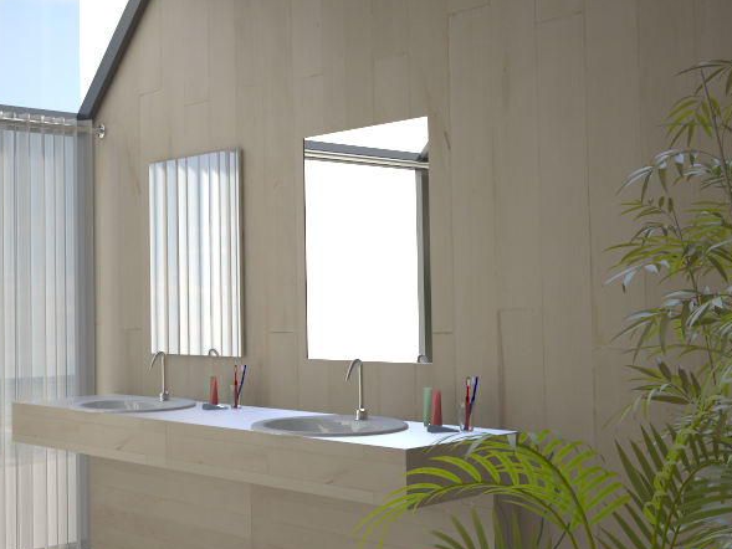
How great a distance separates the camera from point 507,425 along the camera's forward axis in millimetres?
3602

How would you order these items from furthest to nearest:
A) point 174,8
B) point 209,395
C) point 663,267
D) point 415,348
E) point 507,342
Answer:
point 174,8 → point 209,395 → point 415,348 → point 507,342 → point 663,267

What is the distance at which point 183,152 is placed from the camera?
4.88 m

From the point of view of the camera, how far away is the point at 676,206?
125 inches

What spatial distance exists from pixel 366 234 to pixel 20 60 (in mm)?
12146

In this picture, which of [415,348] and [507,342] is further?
[415,348]

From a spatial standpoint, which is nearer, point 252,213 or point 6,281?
point 252,213

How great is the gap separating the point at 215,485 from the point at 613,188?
210 centimetres

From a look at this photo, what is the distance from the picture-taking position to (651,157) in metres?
3.23

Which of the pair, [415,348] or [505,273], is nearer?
[505,273]

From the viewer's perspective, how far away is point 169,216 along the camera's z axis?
16.1 ft

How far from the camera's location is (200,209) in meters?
4.75

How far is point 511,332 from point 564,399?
0.94 ft

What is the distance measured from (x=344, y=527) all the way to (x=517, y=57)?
1.74 meters

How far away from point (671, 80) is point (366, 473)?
4.78 feet

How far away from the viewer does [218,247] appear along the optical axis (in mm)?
4655

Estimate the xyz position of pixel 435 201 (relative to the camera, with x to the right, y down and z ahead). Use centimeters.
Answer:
(24, -25, 382)

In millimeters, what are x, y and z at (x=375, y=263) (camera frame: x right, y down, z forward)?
(36, -39, 4031)

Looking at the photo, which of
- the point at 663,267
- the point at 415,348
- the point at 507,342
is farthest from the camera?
the point at 415,348

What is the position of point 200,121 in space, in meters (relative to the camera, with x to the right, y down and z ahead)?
(-0.72, -0.67, 4.79)

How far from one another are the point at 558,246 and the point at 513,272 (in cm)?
19

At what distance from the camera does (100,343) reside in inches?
211

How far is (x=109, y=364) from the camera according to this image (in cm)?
530
